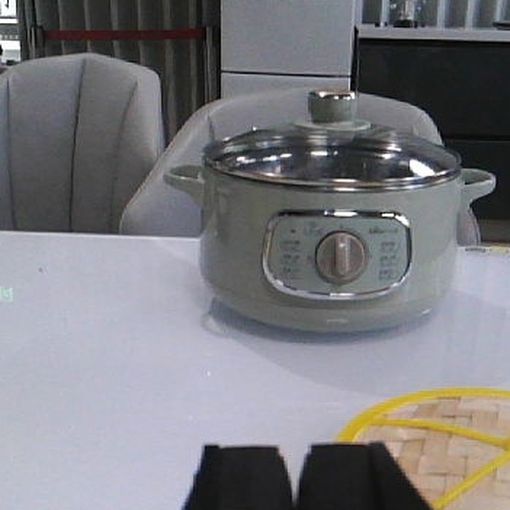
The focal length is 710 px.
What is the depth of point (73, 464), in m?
0.45
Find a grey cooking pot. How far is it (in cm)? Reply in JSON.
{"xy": [329, 218], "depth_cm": 56.4}
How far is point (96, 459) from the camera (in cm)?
45.6
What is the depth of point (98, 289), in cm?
72.5
